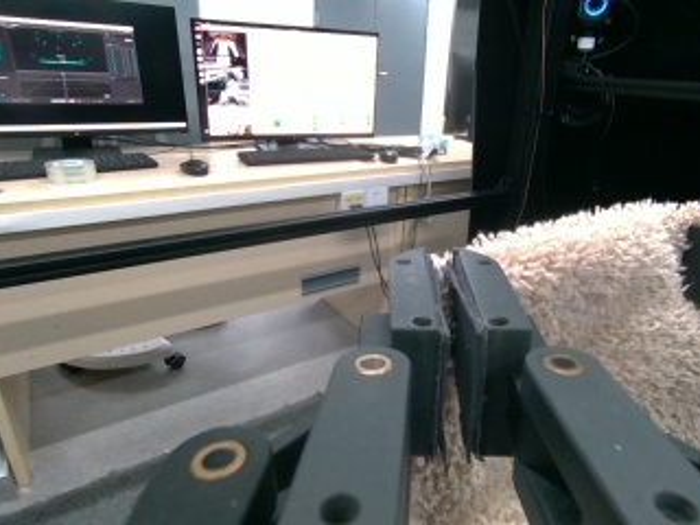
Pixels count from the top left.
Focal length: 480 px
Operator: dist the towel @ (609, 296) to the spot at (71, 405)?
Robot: 1.76 m
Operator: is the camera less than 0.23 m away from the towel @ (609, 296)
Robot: yes
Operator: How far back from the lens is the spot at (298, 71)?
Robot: 1.55 m
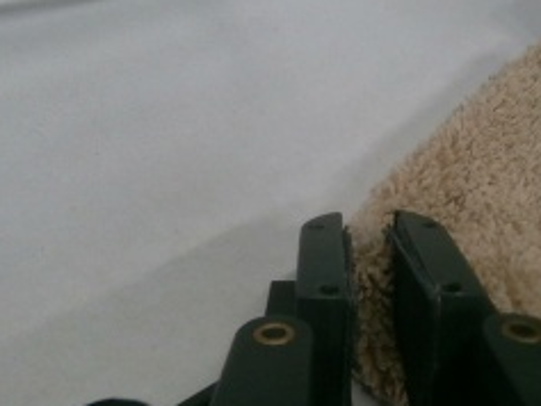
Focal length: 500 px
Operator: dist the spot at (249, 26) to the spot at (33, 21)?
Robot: 0.06 m
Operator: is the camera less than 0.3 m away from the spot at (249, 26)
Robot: yes
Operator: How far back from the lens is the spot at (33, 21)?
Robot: 0.13 m
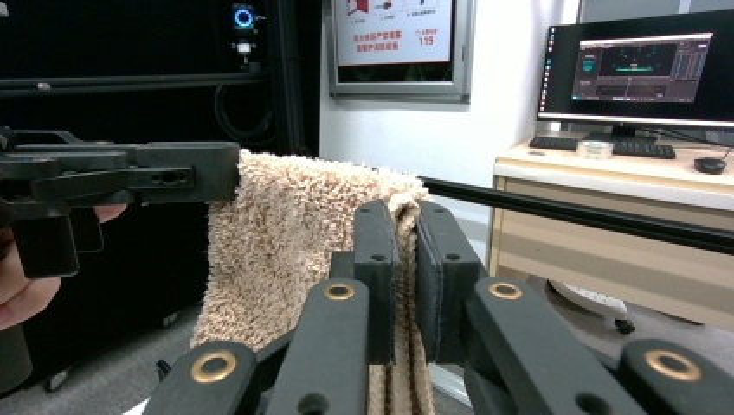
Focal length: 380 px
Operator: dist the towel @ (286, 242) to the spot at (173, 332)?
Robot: 1.75 m
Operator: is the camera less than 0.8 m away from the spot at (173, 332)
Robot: no
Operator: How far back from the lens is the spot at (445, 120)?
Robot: 1.33 m
